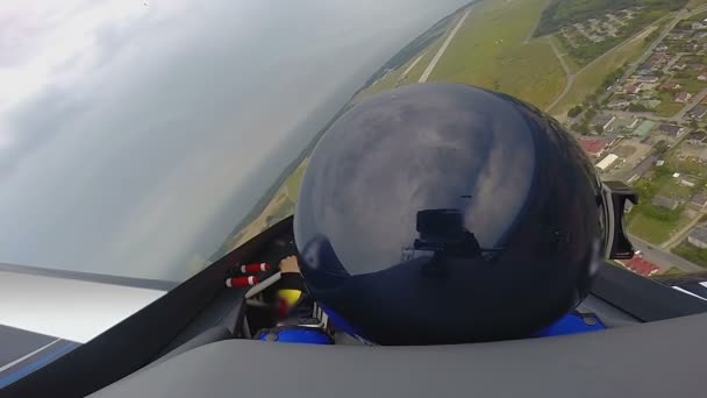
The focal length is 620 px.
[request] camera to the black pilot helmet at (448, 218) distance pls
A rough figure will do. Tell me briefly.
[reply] That's 0.51 metres.
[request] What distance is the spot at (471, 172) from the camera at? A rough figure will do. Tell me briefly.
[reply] Roughly 0.51 metres.
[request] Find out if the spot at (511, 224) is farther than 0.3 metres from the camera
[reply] yes
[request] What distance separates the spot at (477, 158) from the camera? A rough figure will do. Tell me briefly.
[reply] It's roughly 0.51 metres from the lens.
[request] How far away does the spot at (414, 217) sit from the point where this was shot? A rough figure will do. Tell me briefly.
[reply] The depth is 0.51 metres.
